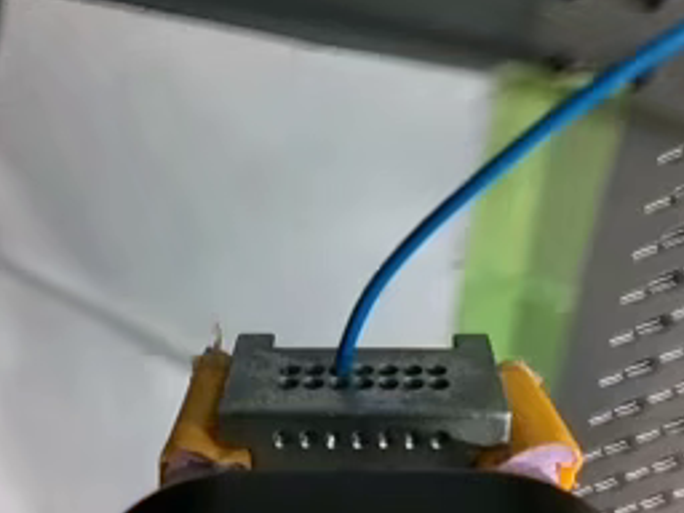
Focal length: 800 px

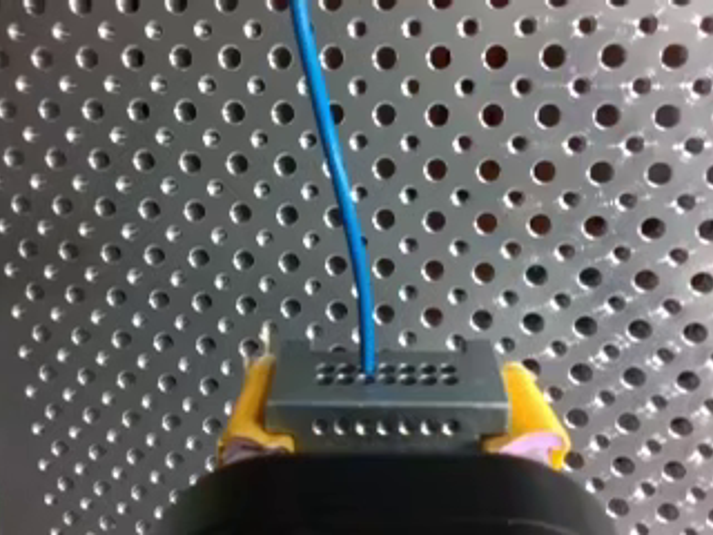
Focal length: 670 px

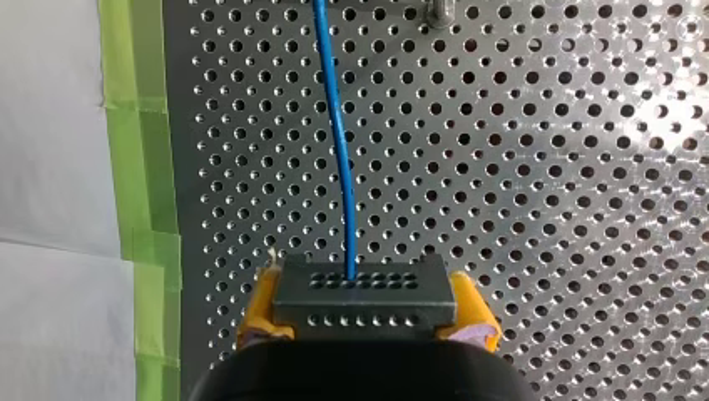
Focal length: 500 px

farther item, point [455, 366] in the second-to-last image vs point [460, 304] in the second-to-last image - Point [460, 304] in the second-to-last image.
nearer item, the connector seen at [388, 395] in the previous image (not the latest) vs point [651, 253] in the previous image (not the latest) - The connector seen at [388, 395] in the previous image (not the latest).
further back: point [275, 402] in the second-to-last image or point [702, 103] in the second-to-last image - Point [702, 103] in the second-to-last image.
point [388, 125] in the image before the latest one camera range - 26 cm.
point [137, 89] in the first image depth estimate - 42 cm.
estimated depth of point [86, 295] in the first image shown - 49 cm.
